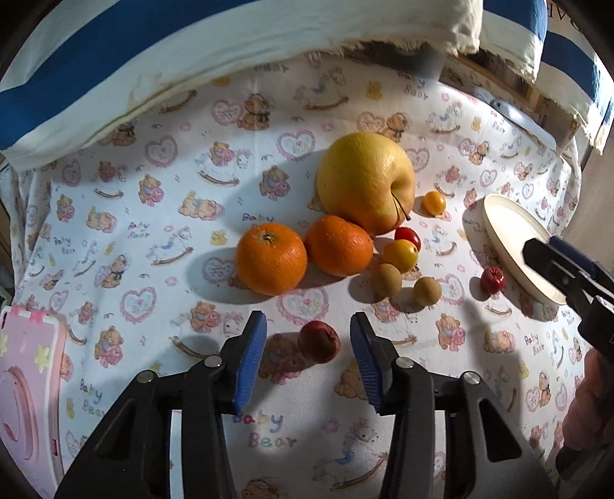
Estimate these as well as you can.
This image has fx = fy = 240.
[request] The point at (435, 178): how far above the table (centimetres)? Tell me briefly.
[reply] Its height is 3.4 centimetres.
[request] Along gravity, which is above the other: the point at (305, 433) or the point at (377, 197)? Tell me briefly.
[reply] It's the point at (377, 197).
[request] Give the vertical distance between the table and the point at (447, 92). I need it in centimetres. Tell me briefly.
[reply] It's 13.9 centimetres up.
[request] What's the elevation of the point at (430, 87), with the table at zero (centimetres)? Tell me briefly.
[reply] It's 13.7 centimetres up.
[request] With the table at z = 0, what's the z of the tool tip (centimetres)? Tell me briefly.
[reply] The drop is 2.6 centimetres.
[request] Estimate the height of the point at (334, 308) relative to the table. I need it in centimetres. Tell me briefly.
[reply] Its height is 0.0 centimetres.
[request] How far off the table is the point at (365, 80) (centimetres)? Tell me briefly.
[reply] Its height is 12.7 centimetres.
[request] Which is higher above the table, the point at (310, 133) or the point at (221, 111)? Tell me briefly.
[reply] The point at (221, 111) is higher.
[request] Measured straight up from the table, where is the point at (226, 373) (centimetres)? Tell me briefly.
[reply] Its height is 6.6 centimetres.
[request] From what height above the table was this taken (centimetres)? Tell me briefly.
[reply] It's 14.8 centimetres up.
